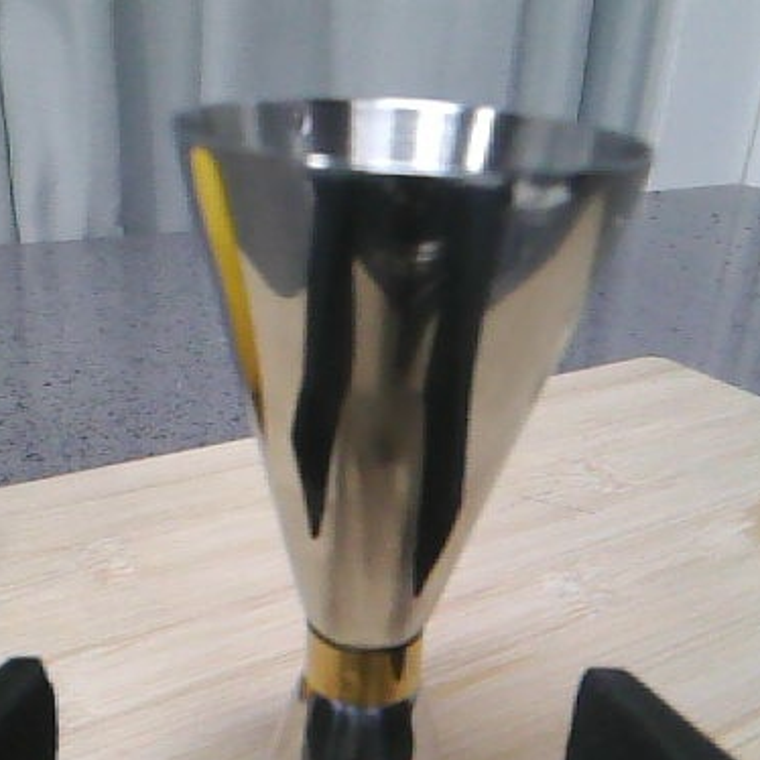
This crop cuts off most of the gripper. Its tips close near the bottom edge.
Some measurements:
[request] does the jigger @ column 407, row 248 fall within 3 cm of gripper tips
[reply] no
